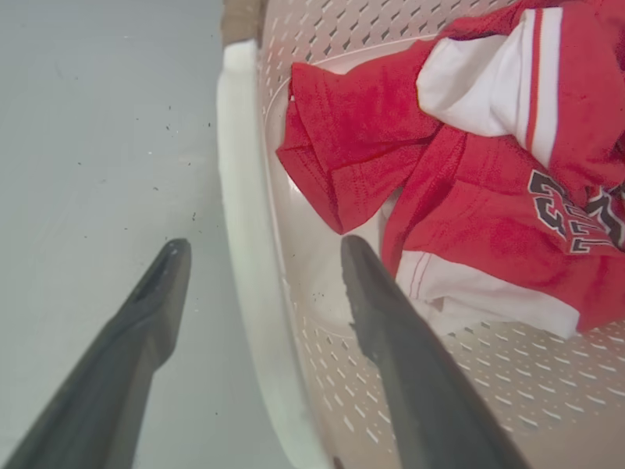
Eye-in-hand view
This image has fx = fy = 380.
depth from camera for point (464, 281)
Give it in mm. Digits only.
256
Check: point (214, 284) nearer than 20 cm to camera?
nope
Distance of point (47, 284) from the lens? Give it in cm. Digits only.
25.3
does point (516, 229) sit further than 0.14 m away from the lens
yep
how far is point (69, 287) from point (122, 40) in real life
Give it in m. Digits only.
0.183
